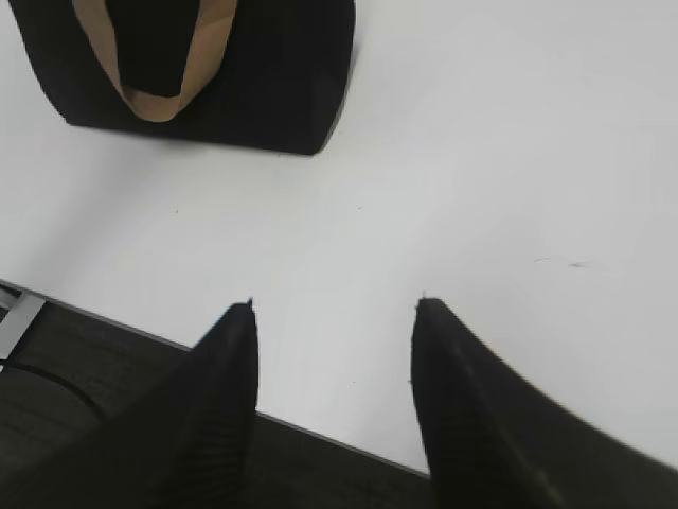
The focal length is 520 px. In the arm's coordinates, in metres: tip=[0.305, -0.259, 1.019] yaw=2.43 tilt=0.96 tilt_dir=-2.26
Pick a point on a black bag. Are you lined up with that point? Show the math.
Black bag: at (271, 95)
Where the gripper would land if lowered vertically: (343, 472)
Offset right in the picture ≈ -0.050 m
Offset up in the picture ≈ 0.262 m
Picture right, in the arm's axes = (cos(yaw), sin(yaw)) = (cos(2.43), sin(2.43)) = (-0.757, 0.653)
Picture up, in the arm's axes = (-sin(yaw), cos(yaw)) = (-0.653, -0.757)
Move = offset right · picture right + offset up · picture up = -0.050 · (-0.757, 0.653) + 0.262 · (-0.653, -0.757) = (-0.133, -0.231) m
Goal = tip + move = (0.305, -0.259) + (-0.133, -0.231) = (0.172, -0.490) m
Length of the move = √((-0.133)² + (-0.231)²) = 0.267 m
Lined up (within 0.02 m)? 0.267 ≥ 0.02, so no
